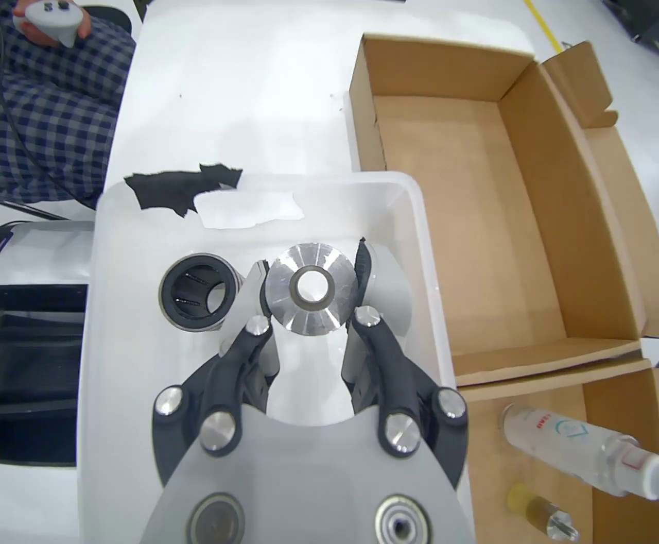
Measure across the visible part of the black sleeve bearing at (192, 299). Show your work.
True size ≈ 5.1 cm
Endpoints: (176, 327), (217, 256)
Size in pixels = √((217 - 176)² + (327 - 256)²) = 82 px
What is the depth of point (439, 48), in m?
0.237
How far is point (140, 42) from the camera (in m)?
0.291
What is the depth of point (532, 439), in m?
0.177
